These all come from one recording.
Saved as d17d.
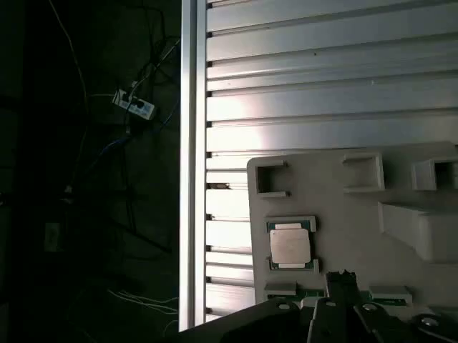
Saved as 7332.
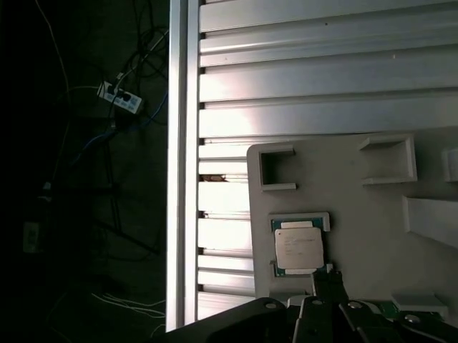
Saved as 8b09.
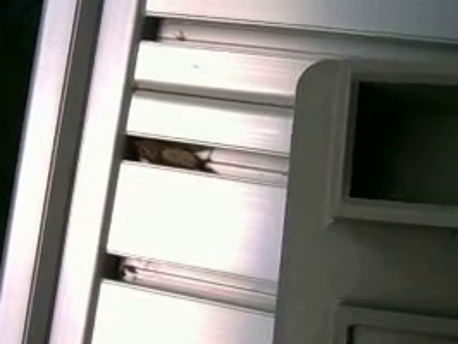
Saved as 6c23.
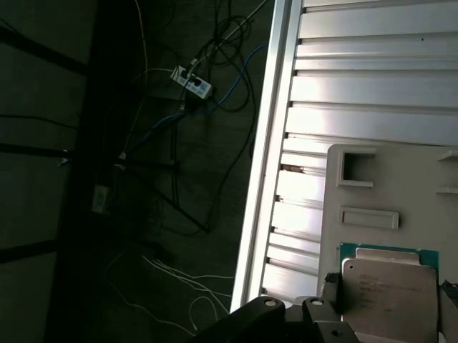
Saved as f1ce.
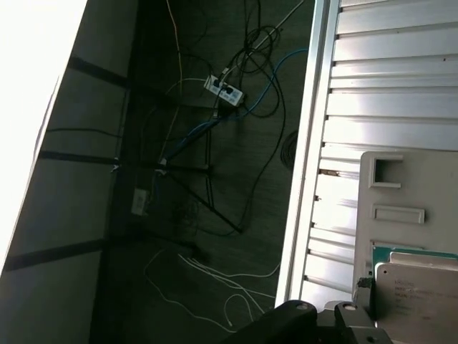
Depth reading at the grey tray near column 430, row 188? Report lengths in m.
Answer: 0.29 metres.
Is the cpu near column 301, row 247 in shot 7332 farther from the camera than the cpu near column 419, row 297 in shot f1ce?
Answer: Yes.
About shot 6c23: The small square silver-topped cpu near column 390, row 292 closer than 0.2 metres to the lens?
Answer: Yes.
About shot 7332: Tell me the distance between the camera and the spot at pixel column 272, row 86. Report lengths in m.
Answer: 0.29 metres.
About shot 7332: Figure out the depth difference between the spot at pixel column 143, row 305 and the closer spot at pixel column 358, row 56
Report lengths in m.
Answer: 0.90 metres.
